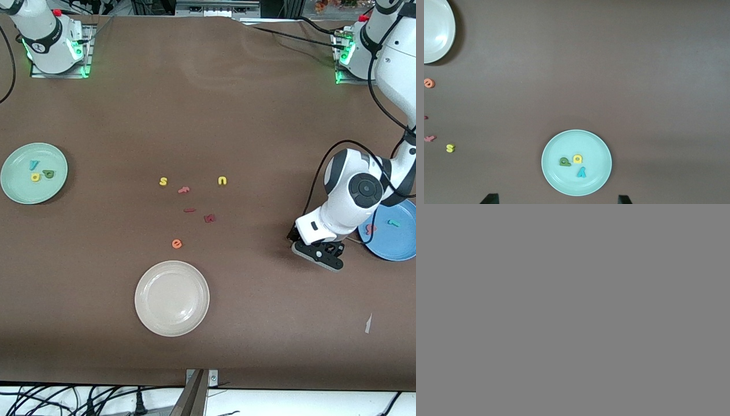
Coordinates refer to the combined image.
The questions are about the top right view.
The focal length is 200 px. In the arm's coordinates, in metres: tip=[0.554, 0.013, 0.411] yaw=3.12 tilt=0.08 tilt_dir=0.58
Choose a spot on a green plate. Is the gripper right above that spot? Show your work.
Green plate: at (599, 156)
Spot straight below the gripper: (578, 123)
Error right in the picture ≈ 0.062 m
Error up in the picture ≈ -0.097 m
Picture right, in the arm's axes = (cos(yaw), sin(yaw)) = (cos(3.12), sin(3.12)) = (-1.000, 0.022)
Picture up, in the arm's axes = (-sin(yaw), cos(yaw)) = (-0.022, -1.000)
Move = error right × picture right + error up × picture up = 0.062 × (-1.000, 0.022) + (-0.097) × (-0.022, -1.000) = (-0.060, 0.098) m
Goal = tip + move = (0.554, 0.013) + (-0.060, 0.098) = (0.494, 0.111) m
Distance to move = √((-0.060)² + 0.098²) = 0.115 m
Lined up (within 0.02 m)? 0.115 ≥ 0.02, so no
